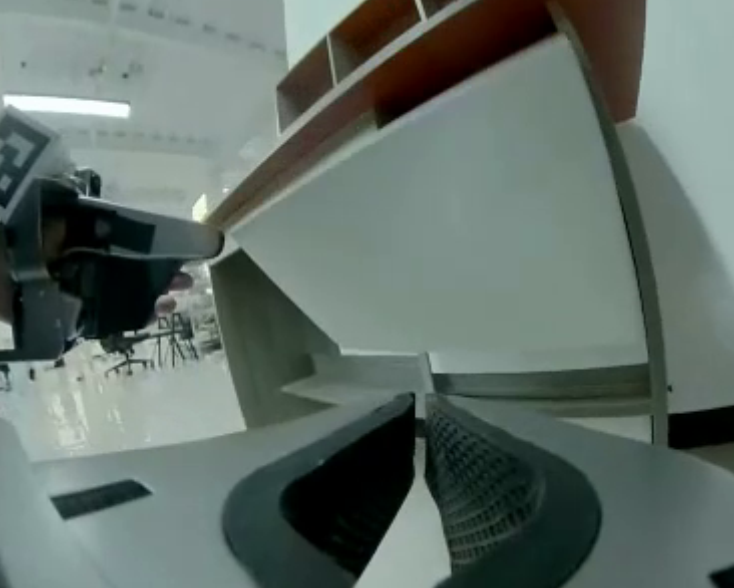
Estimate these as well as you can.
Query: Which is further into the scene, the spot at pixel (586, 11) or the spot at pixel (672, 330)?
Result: I think the spot at pixel (672, 330).
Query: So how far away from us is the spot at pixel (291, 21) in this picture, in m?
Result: I'd say 1.007 meters.
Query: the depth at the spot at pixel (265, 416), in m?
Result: About 0.803 meters from the camera.
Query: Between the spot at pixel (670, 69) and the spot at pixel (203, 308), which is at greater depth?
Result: That would be the spot at pixel (203, 308).
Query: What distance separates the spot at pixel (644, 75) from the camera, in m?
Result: Roughly 0.319 meters from the viewpoint.
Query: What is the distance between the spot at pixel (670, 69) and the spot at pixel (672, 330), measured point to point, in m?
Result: Somewhere around 0.493 meters.
